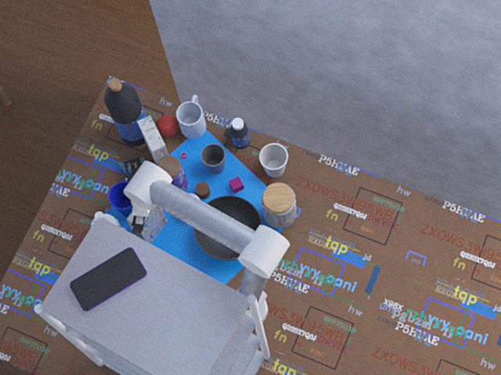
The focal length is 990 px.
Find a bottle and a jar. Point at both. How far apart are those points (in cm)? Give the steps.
Bottle: pixel (125, 111), depth ~ 257.9 cm
Jar: pixel (279, 205), depth ~ 255.8 cm
Offset across the image ~ 47.0 cm
Depth offset = 257.9 - 255.8 = 2.1 cm
Straight-line distance = sqrt(offset across the image**2 + depth offset**2) = sqrt(47.0**2 + 2.1**2) = 47.0 cm
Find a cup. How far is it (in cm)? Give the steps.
Position in the image: (214, 158)
Edge pixels: (212, 144), (212, 173)
Apparent size = 173 - 144 = 29 px
Actual size ~ 8.2 cm
Distance from the camera = focal length * actual size / apparent size = 990 * 8.2 / 29 = 279.9 cm
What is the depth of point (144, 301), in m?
2.005
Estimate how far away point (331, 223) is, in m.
2.678
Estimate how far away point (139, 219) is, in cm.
225.0
